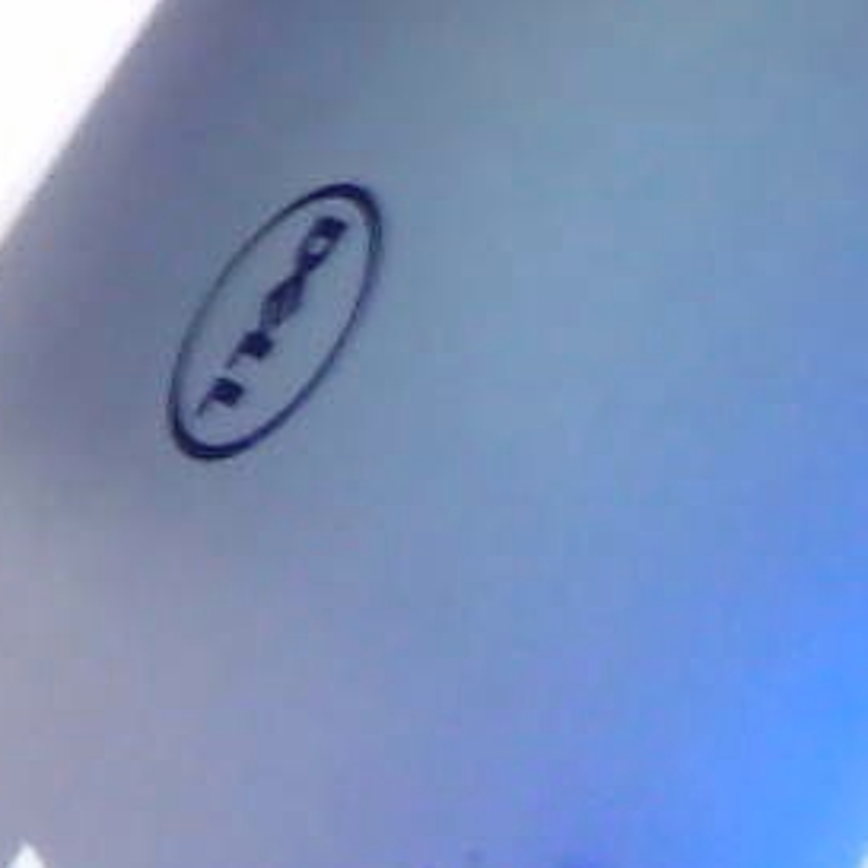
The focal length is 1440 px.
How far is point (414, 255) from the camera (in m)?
0.160
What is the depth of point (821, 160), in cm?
12.0
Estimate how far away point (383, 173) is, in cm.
17.4
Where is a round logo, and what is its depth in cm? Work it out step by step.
Location: (278, 319)
Endpoints: (193, 457), (356, 184)
Apparent span = √((356 − 193)² + (457 − 184)²) = 318 px
Actual span ≈ 3.8 cm
Distance = focal length × actual span ÷ apparent span = 1440 × 3.8 ÷ 318 = 17.2 cm
